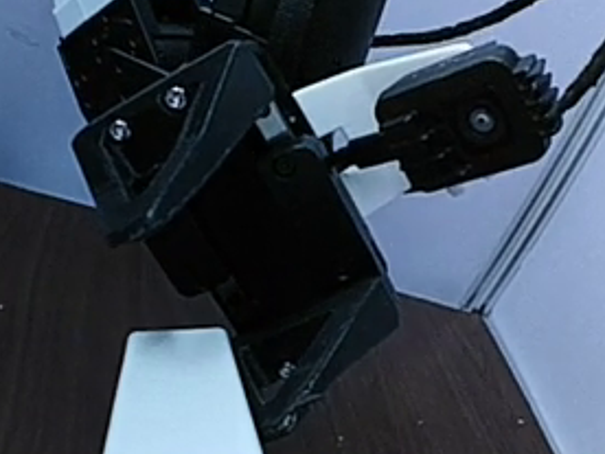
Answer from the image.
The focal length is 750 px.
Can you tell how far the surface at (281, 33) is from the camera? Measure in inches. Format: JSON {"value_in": 11.6}
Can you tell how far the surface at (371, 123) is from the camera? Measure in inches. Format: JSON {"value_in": 9.7}
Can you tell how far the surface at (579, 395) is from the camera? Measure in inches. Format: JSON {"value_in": 31.8}
